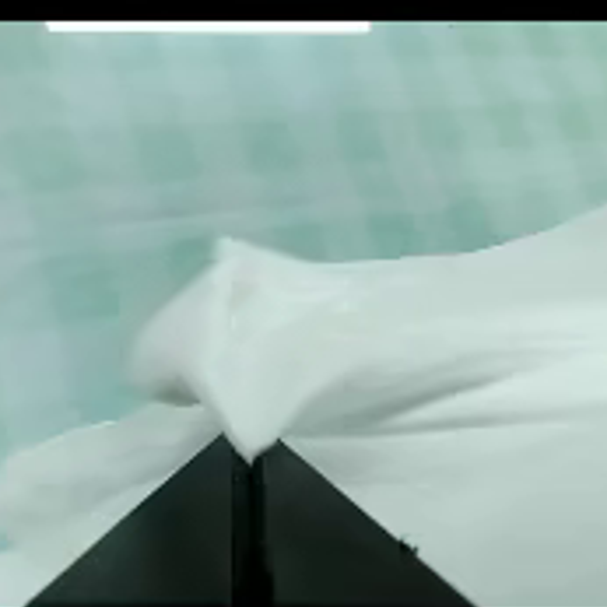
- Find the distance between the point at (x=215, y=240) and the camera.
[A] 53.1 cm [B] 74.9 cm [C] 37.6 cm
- [A] 53.1 cm
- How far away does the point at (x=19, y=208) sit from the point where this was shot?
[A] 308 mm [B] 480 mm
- [B] 480 mm
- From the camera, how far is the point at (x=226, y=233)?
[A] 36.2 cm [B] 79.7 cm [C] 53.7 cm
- [C] 53.7 cm
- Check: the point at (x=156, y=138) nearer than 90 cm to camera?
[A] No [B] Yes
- [B] Yes
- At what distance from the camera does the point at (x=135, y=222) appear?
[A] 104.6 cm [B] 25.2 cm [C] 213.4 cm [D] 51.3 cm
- [D] 51.3 cm
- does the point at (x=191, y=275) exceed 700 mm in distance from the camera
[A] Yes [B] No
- [B] No
